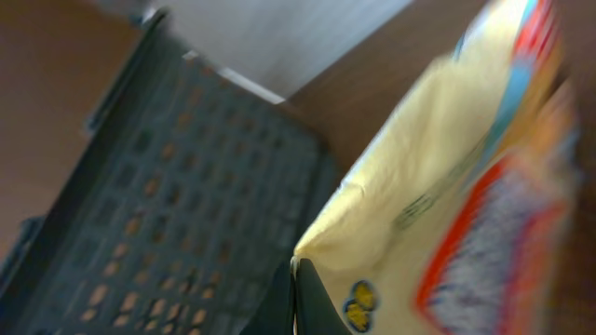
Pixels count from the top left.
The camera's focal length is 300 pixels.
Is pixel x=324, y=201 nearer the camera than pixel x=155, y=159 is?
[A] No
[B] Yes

A

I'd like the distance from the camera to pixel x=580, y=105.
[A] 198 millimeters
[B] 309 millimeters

A

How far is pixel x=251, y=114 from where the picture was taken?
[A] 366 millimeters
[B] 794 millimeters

A

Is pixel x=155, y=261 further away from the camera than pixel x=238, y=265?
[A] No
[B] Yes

A

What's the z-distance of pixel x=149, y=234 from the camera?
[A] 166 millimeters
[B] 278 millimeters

B

